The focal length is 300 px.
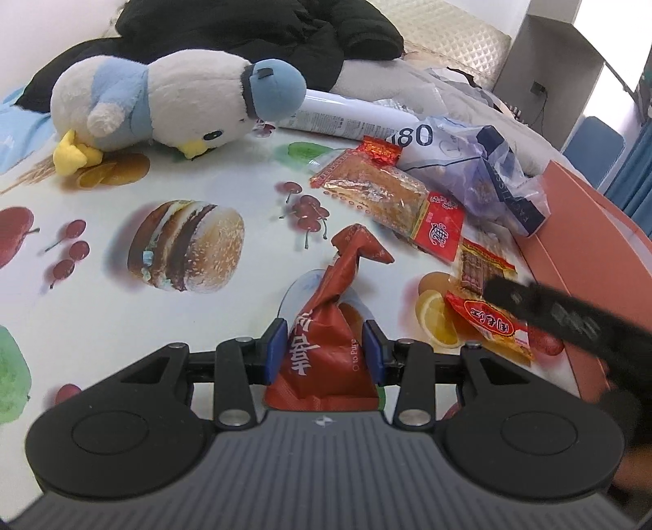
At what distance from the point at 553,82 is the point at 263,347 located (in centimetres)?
234.0

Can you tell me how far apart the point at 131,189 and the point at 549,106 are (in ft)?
7.413

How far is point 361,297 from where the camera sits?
0.693ft

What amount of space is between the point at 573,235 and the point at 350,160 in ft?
0.878

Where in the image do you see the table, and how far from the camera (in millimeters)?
[102,326], 136 millimeters

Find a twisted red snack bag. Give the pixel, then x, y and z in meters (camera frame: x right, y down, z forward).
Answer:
(326, 326), at (0.000, 0.033, 0.143)

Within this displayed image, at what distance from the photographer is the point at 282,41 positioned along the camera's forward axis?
0.424 metres

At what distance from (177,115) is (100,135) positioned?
0.234 ft

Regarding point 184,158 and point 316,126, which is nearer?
point 184,158

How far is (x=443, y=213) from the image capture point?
31.2 cm

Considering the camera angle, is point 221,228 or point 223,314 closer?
point 223,314

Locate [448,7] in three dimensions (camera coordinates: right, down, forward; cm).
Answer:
(71.5, -144.8, 122.1)

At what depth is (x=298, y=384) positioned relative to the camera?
13.2 cm

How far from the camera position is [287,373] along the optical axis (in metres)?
0.133

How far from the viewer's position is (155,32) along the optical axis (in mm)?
329

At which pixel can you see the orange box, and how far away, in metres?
[587, 244], 0.226 metres

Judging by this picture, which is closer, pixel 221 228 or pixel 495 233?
pixel 221 228

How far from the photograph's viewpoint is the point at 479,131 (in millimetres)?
304

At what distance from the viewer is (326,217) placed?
26.3cm

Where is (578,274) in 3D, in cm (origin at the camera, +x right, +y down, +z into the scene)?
(25.9, 1.9, 23.3)
